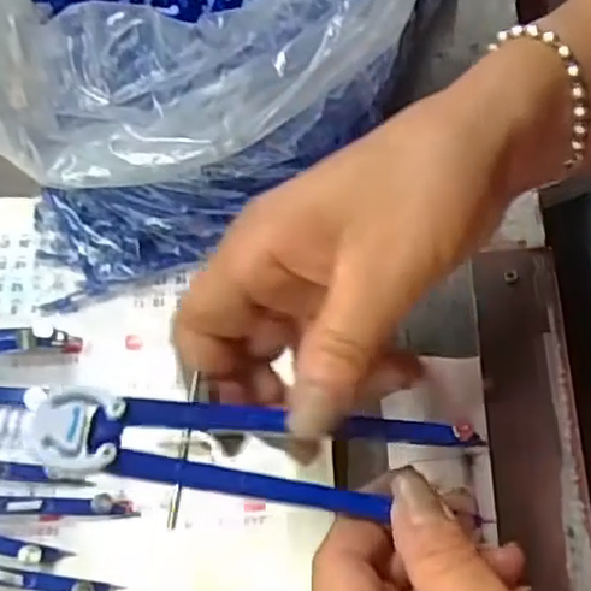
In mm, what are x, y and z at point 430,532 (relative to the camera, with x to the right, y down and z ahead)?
(40, 70, 220)

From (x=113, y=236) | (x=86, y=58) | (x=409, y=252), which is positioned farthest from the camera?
(x=113, y=236)

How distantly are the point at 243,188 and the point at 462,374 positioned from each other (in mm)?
119

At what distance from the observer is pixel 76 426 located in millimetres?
223

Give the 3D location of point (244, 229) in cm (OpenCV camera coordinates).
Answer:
(-1.4, -2.0, 23.8)

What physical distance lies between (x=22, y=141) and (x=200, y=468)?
0.500 feet

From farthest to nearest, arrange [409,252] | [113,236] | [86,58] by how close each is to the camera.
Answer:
[113,236]
[86,58]
[409,252]

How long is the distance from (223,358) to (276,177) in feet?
0.323

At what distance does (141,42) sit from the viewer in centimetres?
28.6

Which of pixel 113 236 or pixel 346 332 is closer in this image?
pixel 346 332

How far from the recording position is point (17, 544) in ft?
1.032

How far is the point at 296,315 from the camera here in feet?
0.879

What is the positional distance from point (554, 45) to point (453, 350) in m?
0.130

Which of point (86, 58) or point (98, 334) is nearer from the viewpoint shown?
point (86, 58)

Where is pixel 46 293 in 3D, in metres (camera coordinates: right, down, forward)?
(-0.108, 0.000, 0.362)

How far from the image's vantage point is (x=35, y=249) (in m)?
0.373

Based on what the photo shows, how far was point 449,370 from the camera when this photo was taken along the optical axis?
1.033 ft

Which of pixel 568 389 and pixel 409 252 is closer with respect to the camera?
pixel 409 252

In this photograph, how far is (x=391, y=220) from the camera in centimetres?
22.5

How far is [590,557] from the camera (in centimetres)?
27.6

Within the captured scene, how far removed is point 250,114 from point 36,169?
3.24 inches

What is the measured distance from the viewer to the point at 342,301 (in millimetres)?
227

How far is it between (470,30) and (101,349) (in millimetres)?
239
